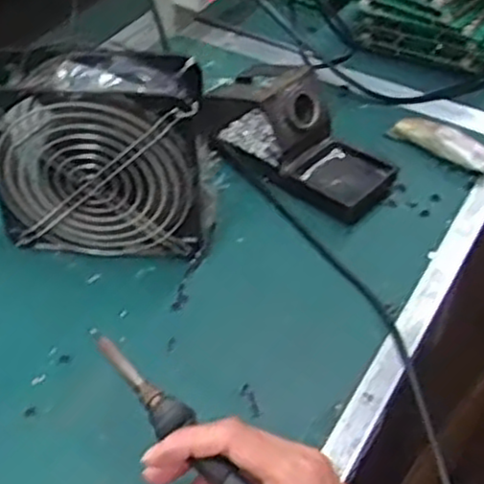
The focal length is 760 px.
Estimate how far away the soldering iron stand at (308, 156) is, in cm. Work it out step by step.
Edge pixels: (225, 84), (385, 198)
Physical span ~ 16.2 cm
Span in pixels = sqrt((385 - 225)**2 + (198 - 84)**2) = 196 px
Depth = focal length * physical span / span in pixels = 760 * 16.2 / 196 = 62.8 cm
